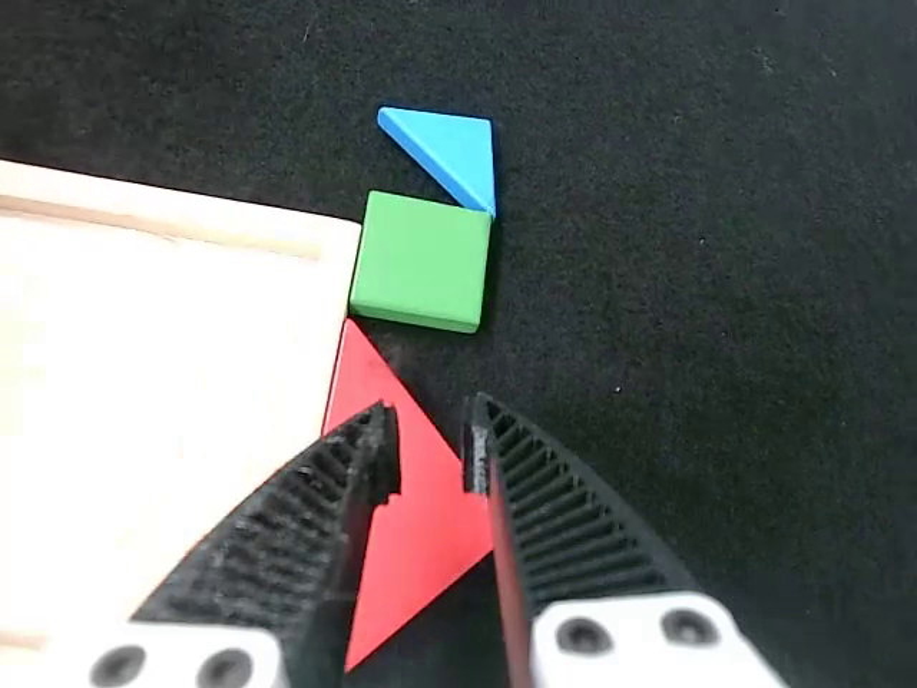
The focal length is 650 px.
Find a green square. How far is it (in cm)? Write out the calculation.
Position in the image: (421, 261)
Edge pixels: (359, 251), (485, 273)
Size in pixels = sqrt((485 - 359)**2 + (273 - 251)**2) = 128 px
Physical size ~ 3.5 cm
Depth = focal length * physical size / size in pixels = 650 * 3.5 / 128 = 17.8 cm
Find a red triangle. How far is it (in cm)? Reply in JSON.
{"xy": [431, 531], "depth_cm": 15.9}
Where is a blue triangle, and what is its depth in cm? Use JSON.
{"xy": [450, 144], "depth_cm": 19.2}
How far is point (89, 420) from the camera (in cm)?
15.8
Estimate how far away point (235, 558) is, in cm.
8.7
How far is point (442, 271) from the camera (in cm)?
17.7
